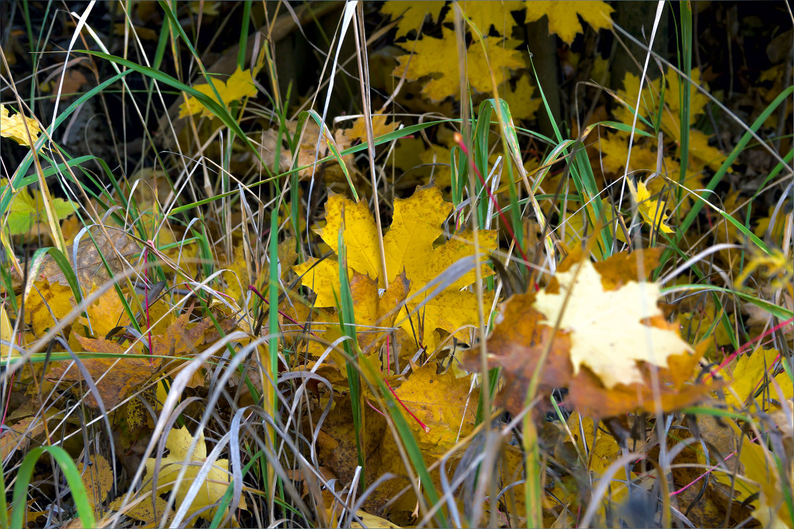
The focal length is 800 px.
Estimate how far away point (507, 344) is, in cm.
37.6
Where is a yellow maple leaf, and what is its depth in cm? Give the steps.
Pixel: (402, 257)
Opposite edges: (318, 230), (491, 295)
Apparent span = √((491 - 318)² + (295 - 230)²) = 185 px
Real span ≈ 11.9 cm
Depth = focal length · real span / apparent span = 800 · 11.9 / 185 = 51.5 cm
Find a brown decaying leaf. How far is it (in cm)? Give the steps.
Pixel: (135, 367)
Opposite edges: (50, 378), (233, 325)
Apparent span = √((233 - 50)² + (378 - 325)²) = 191 px
Real span ≈ 11.6 cm
Depth = focal length · real span / apparent span = 800 · 11.6 / 191 = 48.6 cm
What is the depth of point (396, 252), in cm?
52.4
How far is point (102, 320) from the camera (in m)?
0.541
